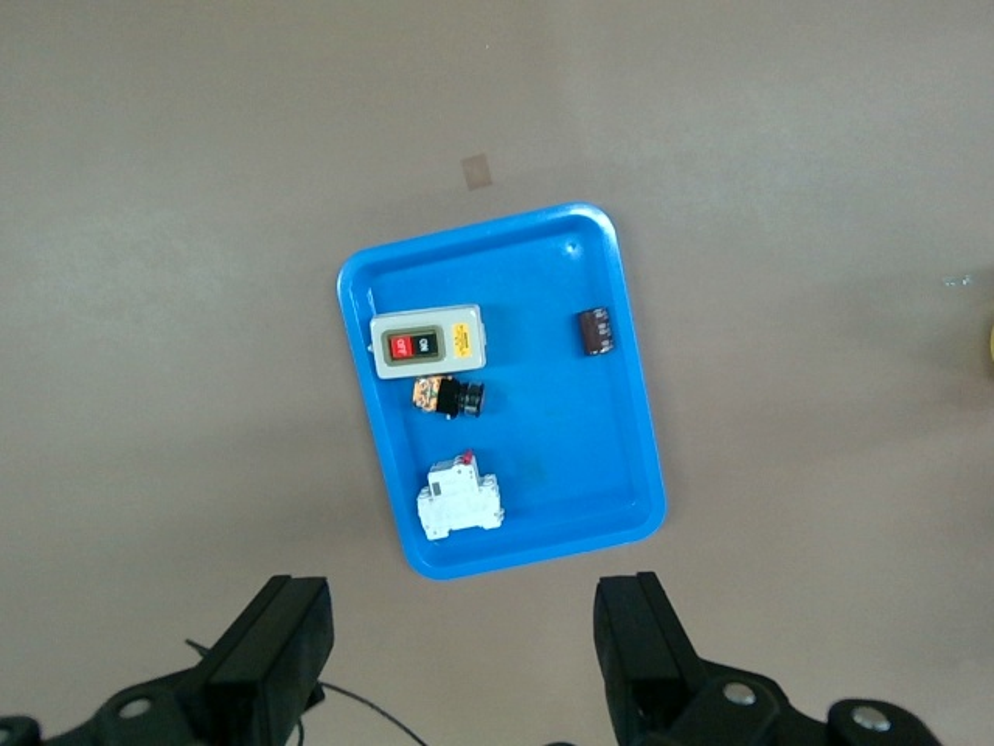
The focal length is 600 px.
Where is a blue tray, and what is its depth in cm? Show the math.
Position in the image: (564, 439)
Edge pixels: (468, 227), (542, 558)
Size in the image = sqrt((542 - 468)^2 + (558 - 227)^2) = 339 px
True size: about 32.7 cm
Distance = focal length * true size / size in the image = 600 * 32.7 / 339 = 57.9 cm
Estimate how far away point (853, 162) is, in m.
0.564
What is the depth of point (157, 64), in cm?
55.6
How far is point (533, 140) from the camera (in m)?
0.564
